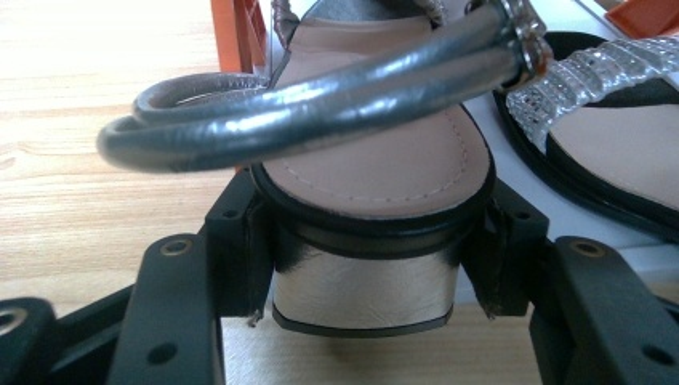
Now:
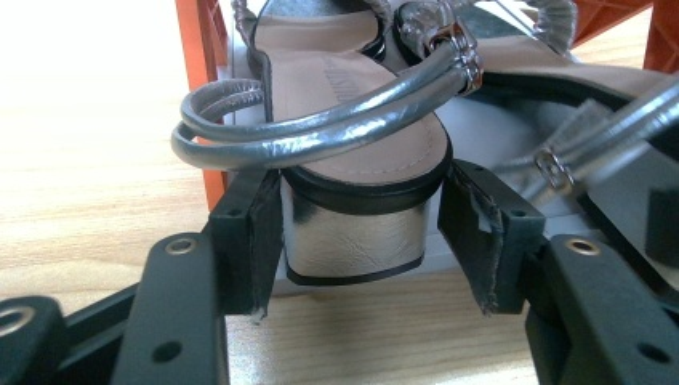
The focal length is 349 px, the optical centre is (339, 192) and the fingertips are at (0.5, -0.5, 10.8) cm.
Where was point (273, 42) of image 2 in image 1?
[310, 42]
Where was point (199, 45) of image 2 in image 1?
[235, 52]
